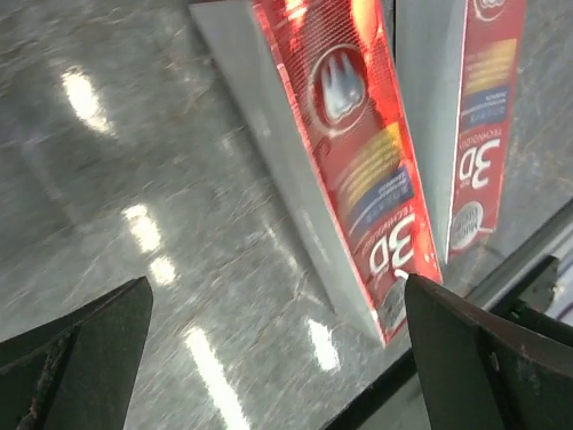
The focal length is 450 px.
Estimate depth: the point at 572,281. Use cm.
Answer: It's roughly 54.5 centimeters from the lens.
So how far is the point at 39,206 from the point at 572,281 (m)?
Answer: About 0.592 meters apart.
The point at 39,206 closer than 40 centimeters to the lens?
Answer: yes
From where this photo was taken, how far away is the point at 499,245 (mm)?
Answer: Close to 395 millimeters.
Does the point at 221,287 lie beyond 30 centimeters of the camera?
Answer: no
